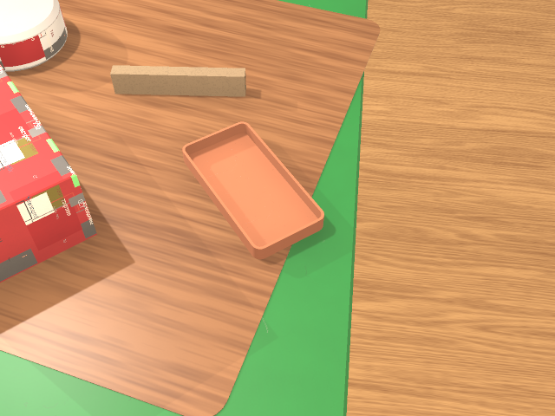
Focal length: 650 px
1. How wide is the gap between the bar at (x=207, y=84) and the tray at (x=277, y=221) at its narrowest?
4.2cm.
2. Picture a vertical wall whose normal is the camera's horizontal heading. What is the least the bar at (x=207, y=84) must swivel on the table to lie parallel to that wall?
1 degree.
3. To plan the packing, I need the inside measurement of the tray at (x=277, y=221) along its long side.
10.7cm.
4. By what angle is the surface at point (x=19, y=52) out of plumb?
0 degrees.
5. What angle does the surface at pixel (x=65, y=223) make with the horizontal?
90 degrees.
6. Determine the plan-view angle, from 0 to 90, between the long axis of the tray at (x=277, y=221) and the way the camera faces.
33 degrees.
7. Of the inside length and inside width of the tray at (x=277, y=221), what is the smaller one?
5.2cm.
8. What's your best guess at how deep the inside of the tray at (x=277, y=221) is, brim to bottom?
1.0cm.
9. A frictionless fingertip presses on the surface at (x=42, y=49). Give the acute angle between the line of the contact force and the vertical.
90 degrees.
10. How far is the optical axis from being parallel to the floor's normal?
39 degrees.
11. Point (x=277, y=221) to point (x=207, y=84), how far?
14.2cm.
